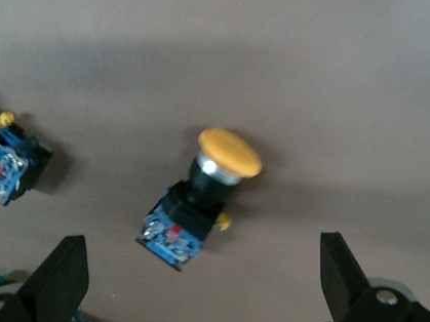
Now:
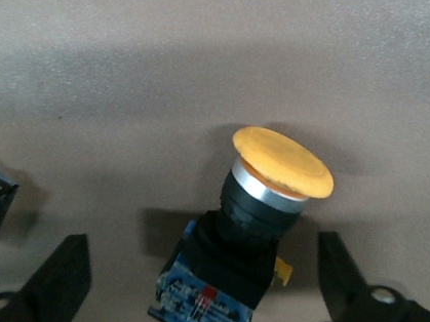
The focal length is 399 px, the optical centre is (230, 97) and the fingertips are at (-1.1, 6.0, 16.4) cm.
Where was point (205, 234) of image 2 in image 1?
[176, 194]
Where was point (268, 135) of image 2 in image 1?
[223, 137]
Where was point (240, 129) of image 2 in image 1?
[205, 130]
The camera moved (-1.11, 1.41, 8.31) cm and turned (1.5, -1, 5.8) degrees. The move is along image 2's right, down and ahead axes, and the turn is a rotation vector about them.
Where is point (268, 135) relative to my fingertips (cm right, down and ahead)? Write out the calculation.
Match in image 1: (223, 137)
Lens distortion: small
Corrected for the turn = (223, 137) rotated by (-1.5, 1, -5.8) degrees = (235, 148)
Disparity in x = 235 − 268 = -33 px
Pixels from centre = 235 − 230 = 5 px
Depth = (focal length × move right − pixels from centre × move ahead) ÷ disparity = (399 × (-1.11) − 5 × 8.31) ÷ (-33) = (-442.89 − 41.55) ÷ (-33) = -484.44 ÷ (-33) = 14.7 cm
Right of the camera = (x − centre x) × depth ÷ focal length = (268 − 230) × 14.7 ÷ 399 = 1.4 cm
Down from the camera = (y − centre y) × depth ÷ focal length = (135 − 97) × 14.7 ÷ 399 = 1.4 cm
From the fingertips = (right, down, depth) − fingertips = (1.4, 1.4, 14.7) − (-1.1, 6.0, 16.4) = (2.5, -4.6, -1.7) cm
Is that point where the fingertips would close? no
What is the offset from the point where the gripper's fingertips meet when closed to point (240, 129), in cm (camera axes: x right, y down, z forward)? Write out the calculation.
Match in image 1: (205, 130)
Lens distortion: small
Corrected for the turn = (205, 130) rotated by (-1.5, 1, -5.8) degrees = (216, 143)
Disparity in x = 216 − 240 = -24 px
Pixels from centre = 216 − 230 = -14 px
Depth = (focal length × move right − pixels from centre × move ahead) ÷ disparity = (399 × (-1.11) − (-14) × 8.31) ÷ (-24) = (-442.89 − (-116.34)) ÷ (-24) = -326.55 ÷ (-24) = 13.6 cm
Right of the camera = (x − centre x) × depth ÷ focal length = (240 − 230) × 13.6 ÷ 399 = 0.3 cm
Down from the camera = (y − centre y) × depth ÷ focal length = (129 − 97) × 13.6 ÷ 399 = 1.1 cm
From the fingertips = (right, down, depth) − fingertips = (0.3, 1.1, 13.6) − (-1.1, 6.0, 16.4) = (1.4, -4.9, -2.8) cm
Is that point where the fingertips would close? no
